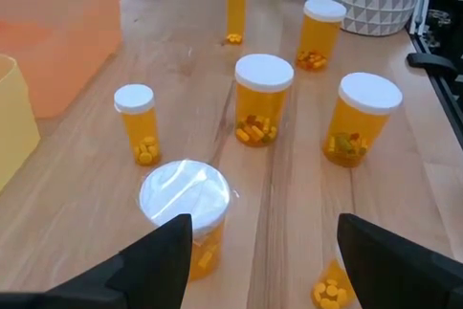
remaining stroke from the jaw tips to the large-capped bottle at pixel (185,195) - 4.3 centimetres
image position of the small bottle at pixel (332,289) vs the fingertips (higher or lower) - lower
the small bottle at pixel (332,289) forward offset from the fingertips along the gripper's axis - 5.5 centimetres
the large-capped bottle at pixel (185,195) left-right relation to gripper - left
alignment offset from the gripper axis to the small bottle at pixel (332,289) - right 4.6 centimetres, then down 7.3 centimetres
